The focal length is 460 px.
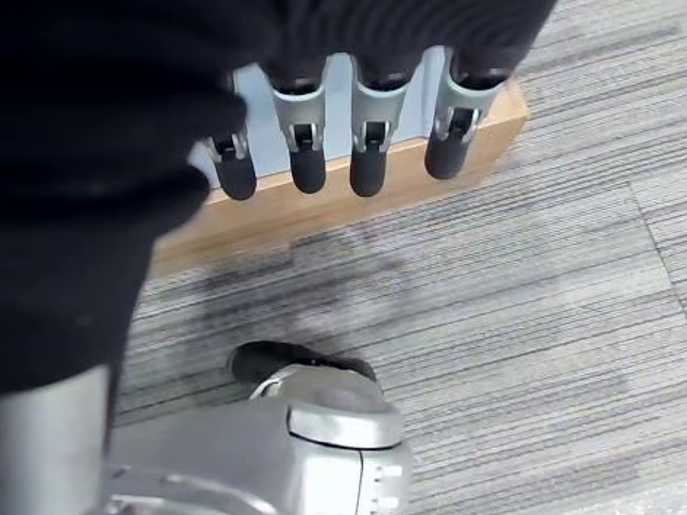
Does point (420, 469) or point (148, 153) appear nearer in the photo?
point (148, 153)

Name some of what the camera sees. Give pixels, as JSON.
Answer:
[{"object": "grey carpet", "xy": [566, 320]}]

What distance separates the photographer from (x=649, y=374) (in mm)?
544

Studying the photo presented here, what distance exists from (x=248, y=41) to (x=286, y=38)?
0.01 m

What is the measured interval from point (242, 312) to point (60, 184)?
1.694 ft

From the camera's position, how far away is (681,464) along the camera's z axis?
0.53 meters

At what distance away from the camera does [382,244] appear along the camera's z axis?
57.0 cm

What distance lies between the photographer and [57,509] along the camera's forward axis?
105 millimetres

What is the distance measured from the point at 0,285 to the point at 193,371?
1.680 ft

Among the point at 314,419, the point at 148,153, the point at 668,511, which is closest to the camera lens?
the point at 148,153

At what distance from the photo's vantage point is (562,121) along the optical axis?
23.66 inches

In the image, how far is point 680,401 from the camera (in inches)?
21.16

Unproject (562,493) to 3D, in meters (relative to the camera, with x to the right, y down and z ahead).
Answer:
(0.239, 0.260, 0.529)

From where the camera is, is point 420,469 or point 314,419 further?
point 420,469

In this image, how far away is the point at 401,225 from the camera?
0.57 m

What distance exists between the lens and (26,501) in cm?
10.0

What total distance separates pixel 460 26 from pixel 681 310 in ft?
1.97

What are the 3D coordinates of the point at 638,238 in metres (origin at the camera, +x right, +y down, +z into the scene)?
(0.346, -0.022, 0.574)
